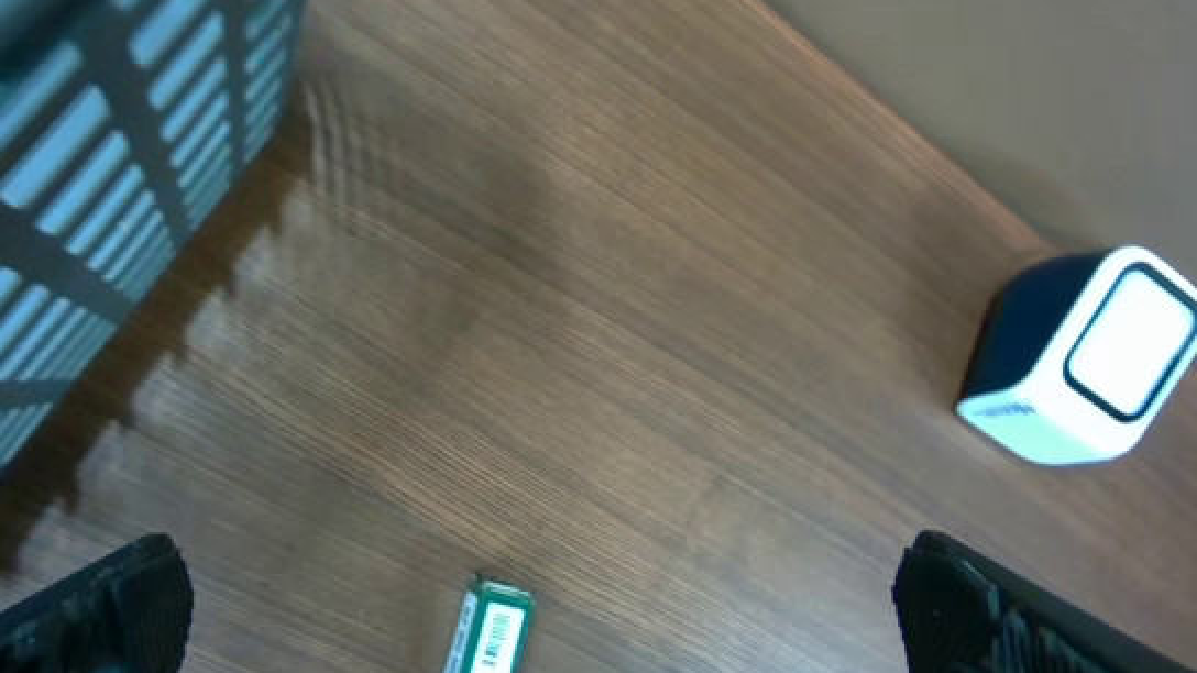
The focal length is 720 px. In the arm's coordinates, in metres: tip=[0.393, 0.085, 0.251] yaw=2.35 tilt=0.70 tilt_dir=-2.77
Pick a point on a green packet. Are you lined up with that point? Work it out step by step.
Green packet: at (493, 619)
Where the gripper would land if lowered vertically: (370, 480)
Error right in the picture ≈ 0.053 m
Error up in the picture ≈ -0.060 m
Picture right, in the arm's axes = (cos(yaw), sin(yaw)) = (cos(2.35), sin(2.35)) = (-0.703, 0.711)
Picture up, in the arm's axes = (-sin(yaw), cos(yaw)) = (-0.711, -0.703)
Move = error right · picture right + error up · picture up = 0.053 · (-0.703, 0.711) + (-0.060) · (-0.711, -0.703) = (0.005, 0.080) m
Goal = tip + move = (0.393, 0.085) + (0.005, 0.080) = (0.398, 0.165) m
Length of the move = √(0.005² + 0.080²) = 0.080 m
Lined up (within 0.02 m)? 0.080 ≥ 0.02, so no
